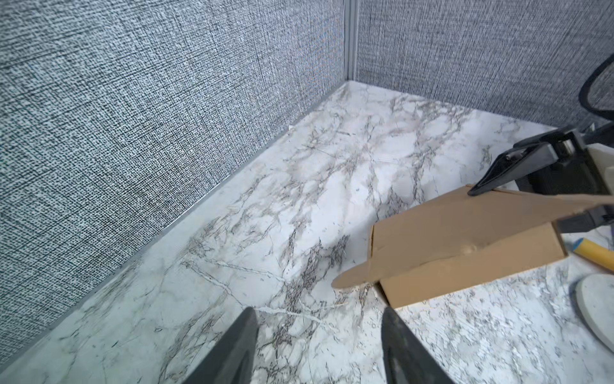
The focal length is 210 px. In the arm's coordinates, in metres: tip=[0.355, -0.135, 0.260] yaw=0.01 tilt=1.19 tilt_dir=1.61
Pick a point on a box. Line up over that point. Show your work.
Box: at (459, 242)
Spot straight below the gripper: (330, 375)
Offset right in the image ≈ 0.122 m
Offset up in the image ≈ 0.073 m
Image right, in the arm's axes = (cos(yaw), sin(yaw)) = (cos(0.01), sin(0.01)) = (1.000, 0.010)
Image up, in the arm's axes = (-sin(yaw), cos(yaw)) = (-0.010, 1.000)
Move = offset right * image right + offset up * image up = 0.122 * (1.000, 0.010) + 0.073 * (-0.010, 1.000) = (0.121, 0.074) m
Goal = tip + move = (0.355, -0.135) + (0.121, 0.074) = (0.476, -0.061) m
Length of the move = sqrt(0.121^2 + 0.074^2) = 0.142 m
Lined up to begin with (within 0.02 m)? 0.142 >= 0.02, so no
